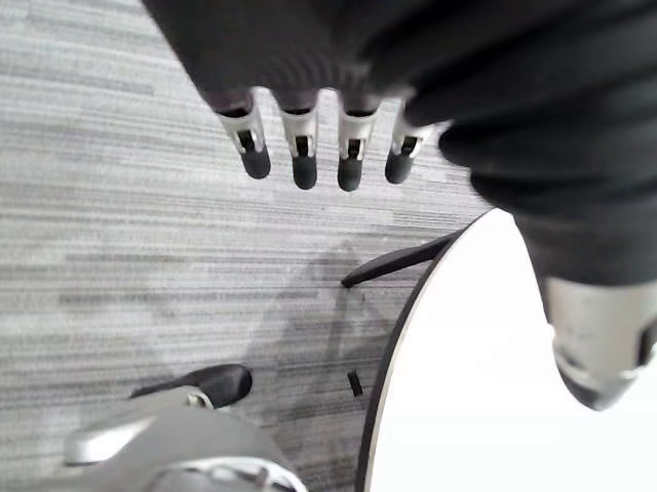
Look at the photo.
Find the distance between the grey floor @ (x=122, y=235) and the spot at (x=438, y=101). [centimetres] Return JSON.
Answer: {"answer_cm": 57.4}
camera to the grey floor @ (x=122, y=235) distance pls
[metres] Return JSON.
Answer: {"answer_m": 0.505}
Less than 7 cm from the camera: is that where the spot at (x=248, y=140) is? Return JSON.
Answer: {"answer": false}
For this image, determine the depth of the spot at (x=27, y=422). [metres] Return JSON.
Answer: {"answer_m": 0.417}
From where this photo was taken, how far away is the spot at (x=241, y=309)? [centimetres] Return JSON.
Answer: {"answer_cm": 54.0}
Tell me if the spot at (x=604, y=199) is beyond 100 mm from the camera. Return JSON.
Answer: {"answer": false}
